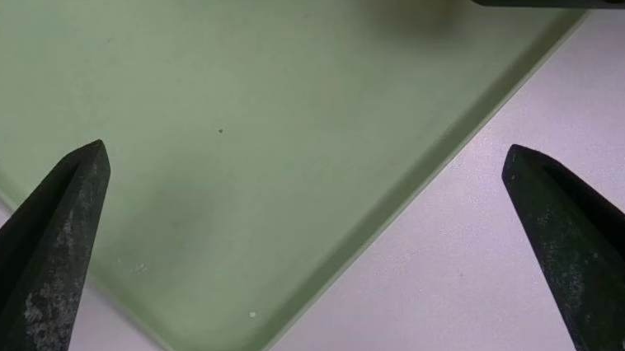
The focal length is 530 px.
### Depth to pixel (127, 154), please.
In this image, the depth of pixel (127, 154) is roughly 24 cm.

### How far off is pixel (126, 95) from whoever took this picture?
From where the picture was taken, pixel (126, 95) is about 24 cm away.

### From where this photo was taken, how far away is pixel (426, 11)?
The estimated depth of pixel (426, 11) from the camera is 27 cm.

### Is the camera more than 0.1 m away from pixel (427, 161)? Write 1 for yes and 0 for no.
1

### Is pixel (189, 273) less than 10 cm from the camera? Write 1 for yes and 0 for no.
0

